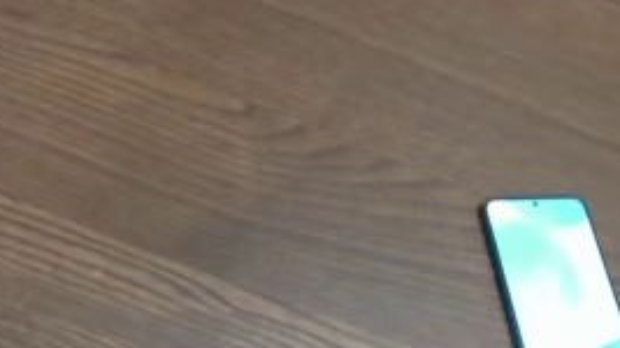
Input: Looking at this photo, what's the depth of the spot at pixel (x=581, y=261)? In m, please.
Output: 0.469 m
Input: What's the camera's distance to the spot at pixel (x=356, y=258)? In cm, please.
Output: 44.6 cm
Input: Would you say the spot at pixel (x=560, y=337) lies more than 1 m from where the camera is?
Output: no
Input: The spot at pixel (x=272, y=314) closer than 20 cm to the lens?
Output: no
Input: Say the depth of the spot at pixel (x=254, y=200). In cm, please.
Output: 45.3 cm
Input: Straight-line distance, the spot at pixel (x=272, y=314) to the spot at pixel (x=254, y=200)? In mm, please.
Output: 73 mm
